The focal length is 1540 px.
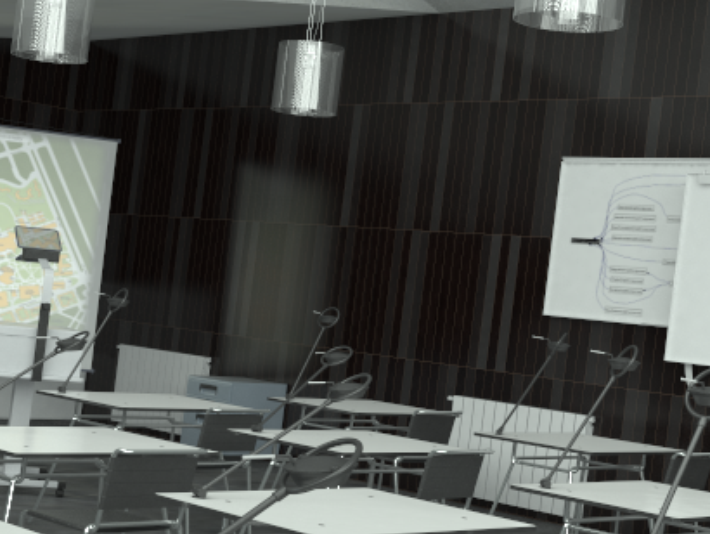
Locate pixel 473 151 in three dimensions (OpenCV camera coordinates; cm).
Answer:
(78, -76, 1021)

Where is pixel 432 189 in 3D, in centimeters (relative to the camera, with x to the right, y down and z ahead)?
(52, -52, 1041)

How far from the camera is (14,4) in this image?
9355 mm

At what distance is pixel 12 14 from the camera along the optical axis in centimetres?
1020

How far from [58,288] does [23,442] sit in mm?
6457

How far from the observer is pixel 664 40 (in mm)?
9300

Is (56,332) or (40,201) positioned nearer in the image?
(56,332)

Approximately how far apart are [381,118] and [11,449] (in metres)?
6.15

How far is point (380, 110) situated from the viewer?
10834mm

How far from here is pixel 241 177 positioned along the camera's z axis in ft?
38.5

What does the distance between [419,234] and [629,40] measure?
1.96 metres

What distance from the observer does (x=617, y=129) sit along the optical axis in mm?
9454

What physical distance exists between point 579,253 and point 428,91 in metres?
1.76

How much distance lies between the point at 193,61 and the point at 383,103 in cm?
217

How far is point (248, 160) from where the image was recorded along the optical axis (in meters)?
11.7

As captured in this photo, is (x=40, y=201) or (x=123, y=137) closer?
(x=40, y=201)

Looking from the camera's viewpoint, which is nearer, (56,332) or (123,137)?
(56,332)

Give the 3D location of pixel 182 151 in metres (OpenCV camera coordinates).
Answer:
(-1.38, -0.92, 12.26)

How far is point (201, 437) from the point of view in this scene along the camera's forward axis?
7069 mm

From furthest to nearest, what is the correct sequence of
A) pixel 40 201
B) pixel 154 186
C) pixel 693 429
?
1. pixel 154 186
2. pixel 40 201
3. pixel 693 429

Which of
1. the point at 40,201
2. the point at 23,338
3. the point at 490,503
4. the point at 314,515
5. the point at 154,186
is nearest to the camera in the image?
the point at 314,515

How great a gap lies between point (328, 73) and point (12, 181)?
4.06 m

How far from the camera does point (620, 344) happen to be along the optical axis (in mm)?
9267
